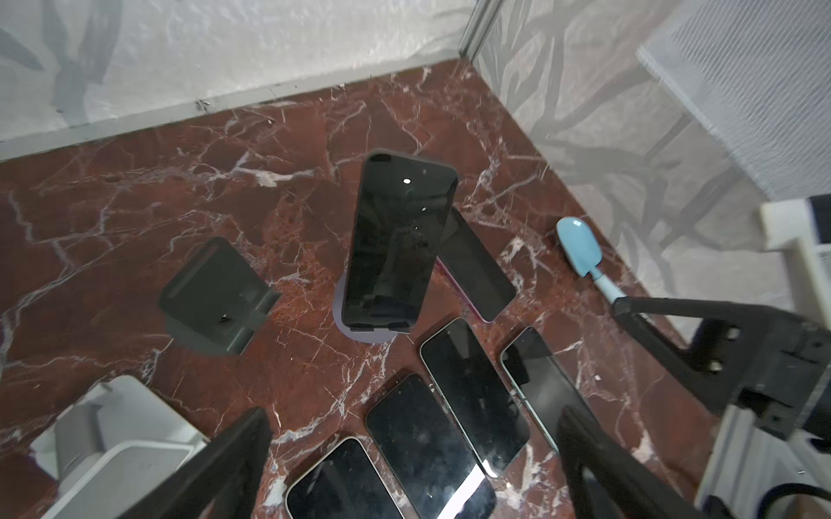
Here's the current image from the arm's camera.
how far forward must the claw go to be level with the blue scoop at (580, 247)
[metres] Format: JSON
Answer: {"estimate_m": 0.344}
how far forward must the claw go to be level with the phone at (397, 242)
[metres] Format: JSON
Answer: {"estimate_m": 0.147}
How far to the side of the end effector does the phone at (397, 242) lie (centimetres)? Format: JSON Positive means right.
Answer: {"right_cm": -1.2}
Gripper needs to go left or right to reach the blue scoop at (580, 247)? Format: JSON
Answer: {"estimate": "right"}
